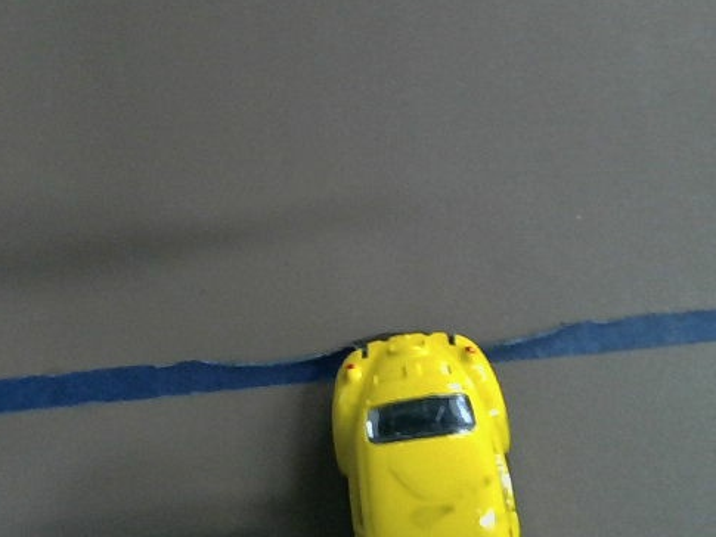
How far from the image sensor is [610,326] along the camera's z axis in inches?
7.87

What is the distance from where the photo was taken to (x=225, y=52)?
0.705 feet

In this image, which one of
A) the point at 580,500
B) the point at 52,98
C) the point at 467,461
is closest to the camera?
the point at 467,461

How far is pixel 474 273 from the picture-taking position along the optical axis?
20.4cm

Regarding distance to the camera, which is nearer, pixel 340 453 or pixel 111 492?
pixel 340 453

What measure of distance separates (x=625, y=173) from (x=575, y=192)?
0.016 metres

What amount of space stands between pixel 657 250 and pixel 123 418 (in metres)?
0.167

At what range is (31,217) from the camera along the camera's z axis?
0.700 ft

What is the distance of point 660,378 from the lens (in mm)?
197

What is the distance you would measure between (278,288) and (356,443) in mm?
57

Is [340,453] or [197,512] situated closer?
[340,453]

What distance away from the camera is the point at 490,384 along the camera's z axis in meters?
0.180

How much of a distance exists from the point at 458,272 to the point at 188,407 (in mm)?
90

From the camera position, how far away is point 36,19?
0.219m

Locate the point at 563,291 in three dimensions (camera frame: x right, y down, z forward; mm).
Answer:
(61, 7, 202)

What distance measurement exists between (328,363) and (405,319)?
0.026m

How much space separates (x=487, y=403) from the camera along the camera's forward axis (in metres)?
0.176

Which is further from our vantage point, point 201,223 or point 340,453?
point 201,223

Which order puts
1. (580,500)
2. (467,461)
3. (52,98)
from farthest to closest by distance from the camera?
1. (52,98)
2. (580,500)
3. (467,461)

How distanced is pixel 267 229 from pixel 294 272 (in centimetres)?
1.5

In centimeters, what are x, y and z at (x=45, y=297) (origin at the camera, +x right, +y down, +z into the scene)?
(-9.5, 0.9, 21.1)

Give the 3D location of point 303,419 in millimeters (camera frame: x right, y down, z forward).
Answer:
(-16, 45, 203)

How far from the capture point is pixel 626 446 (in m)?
0.196
